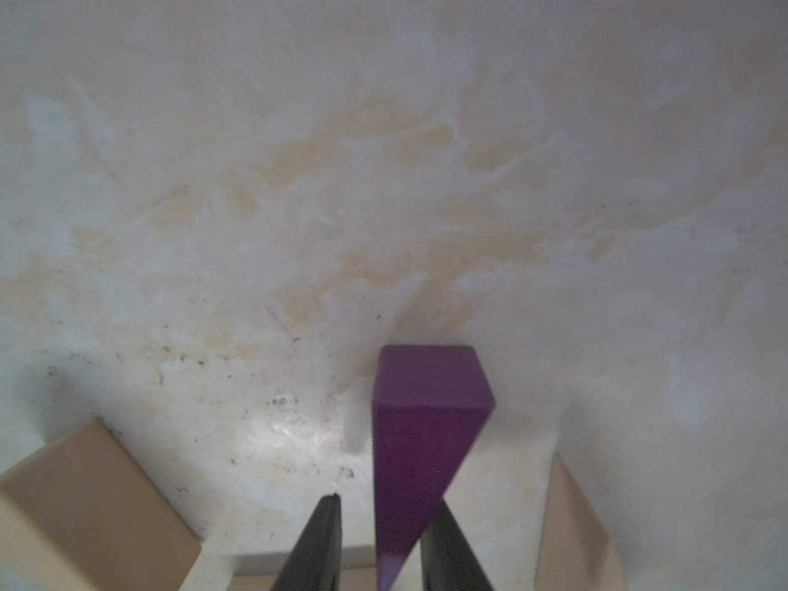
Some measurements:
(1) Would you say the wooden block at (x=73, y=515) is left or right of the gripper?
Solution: Left
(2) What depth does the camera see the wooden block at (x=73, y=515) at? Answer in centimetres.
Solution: 9.6 cm
